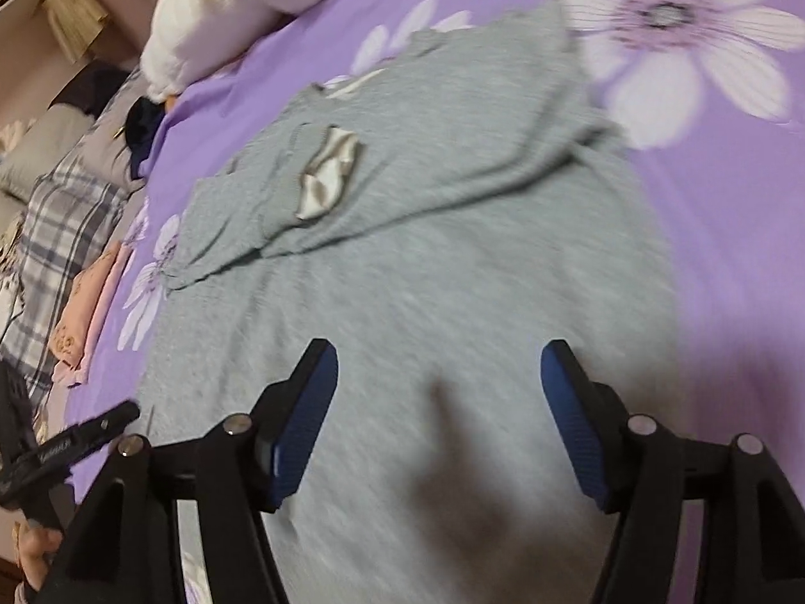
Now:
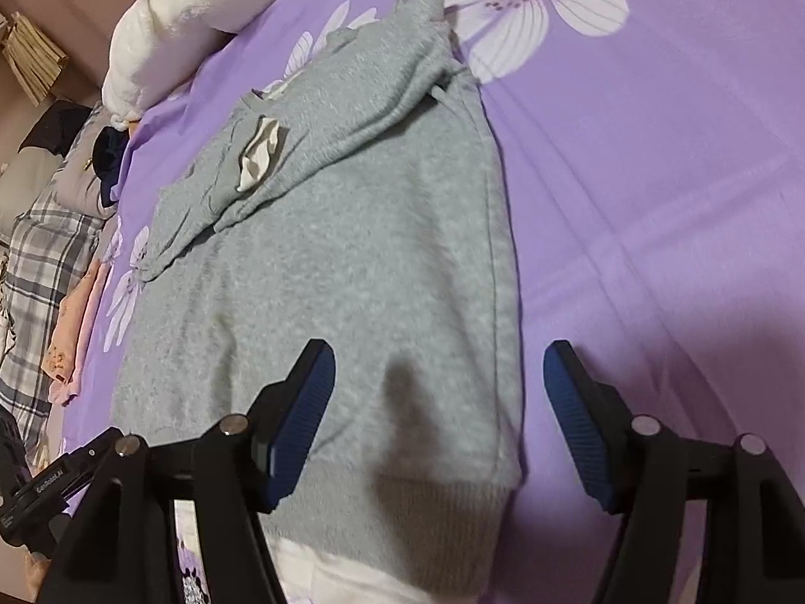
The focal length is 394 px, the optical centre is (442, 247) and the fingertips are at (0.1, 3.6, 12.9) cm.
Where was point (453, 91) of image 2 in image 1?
[601, 155]
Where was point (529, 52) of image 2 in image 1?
[685, 120]
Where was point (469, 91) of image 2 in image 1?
[622, 159]
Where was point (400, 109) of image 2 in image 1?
[535, 164]
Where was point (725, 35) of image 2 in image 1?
out of view
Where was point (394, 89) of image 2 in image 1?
[523, 134]
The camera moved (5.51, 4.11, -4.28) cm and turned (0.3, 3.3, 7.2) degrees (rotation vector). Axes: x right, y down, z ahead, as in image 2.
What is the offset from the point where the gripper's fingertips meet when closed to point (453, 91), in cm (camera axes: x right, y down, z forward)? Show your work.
Match in image 1: (601, 155)
Lens distortion: too large to triangulate
Depth by eye ~ 22.3 cm
Right of the camera ~ 0.6 cm
Down from the camera ~ -9.3 cm
From the fingertips = (right, down, depth) - fingertips = (0.6, -9.3, 22.3) - (0.1, 3.6, 12.9) = (0.5, -12.9, 9.4) cm
Between the fingers? no
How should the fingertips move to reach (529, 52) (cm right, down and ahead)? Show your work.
Match in image 1: (685, 120)
Lens distortion: too large to triangulate
Depth by eye ~ 22.4 cm
Right of the camera ~ 5.5 cm
Down from the camera ~ -12.3 cm
From the fingertips = (right, down, depth) - fingertips = (5.5, -12.3, 22.4) - (0.1, 3.6, 12.9) = (5.4, -15.9, 9.5) cm
Between the fingers? no
